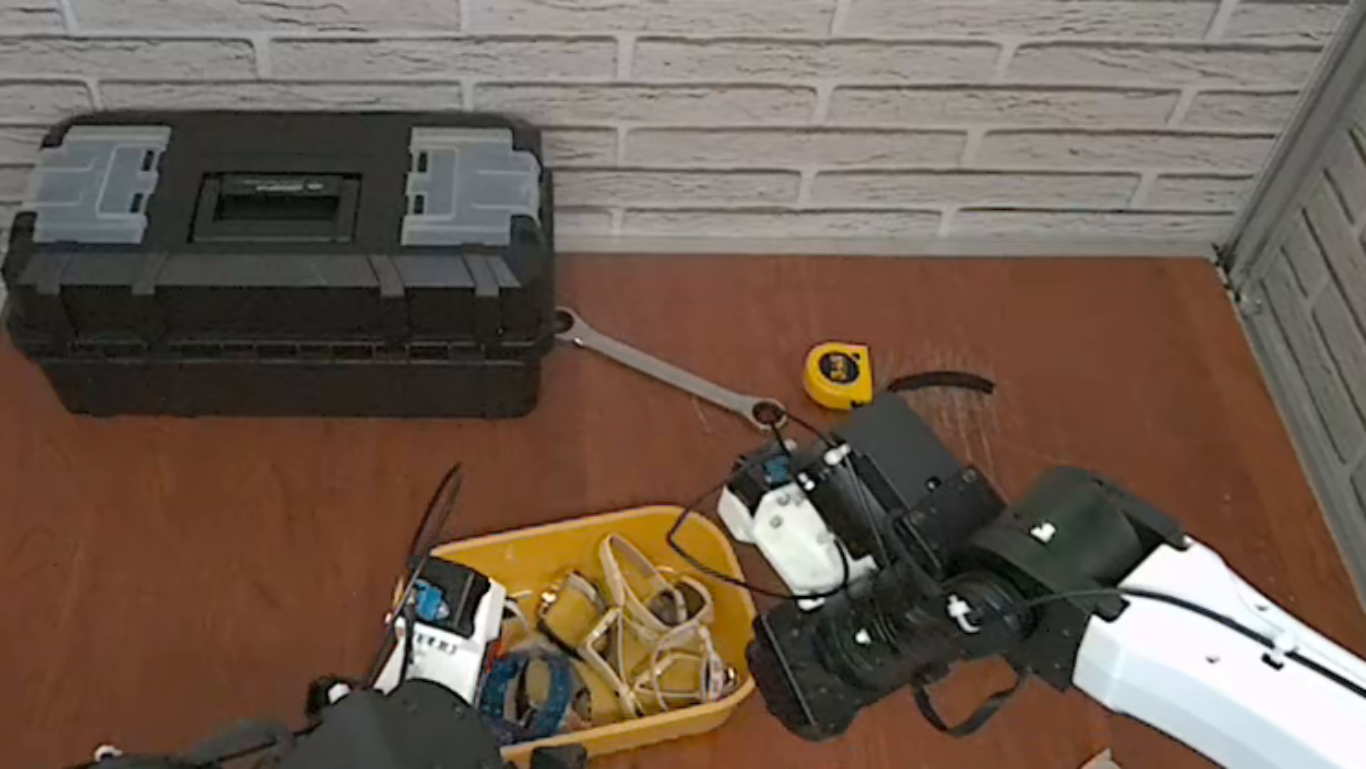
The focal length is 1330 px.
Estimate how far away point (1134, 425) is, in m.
1.112
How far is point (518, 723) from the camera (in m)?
0.919
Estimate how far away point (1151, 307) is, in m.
1.205
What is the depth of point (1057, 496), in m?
0.564
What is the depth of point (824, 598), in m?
0.698
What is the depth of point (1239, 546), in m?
1.034
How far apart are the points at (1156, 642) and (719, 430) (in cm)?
61.0
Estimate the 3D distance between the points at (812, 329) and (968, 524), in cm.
58.4
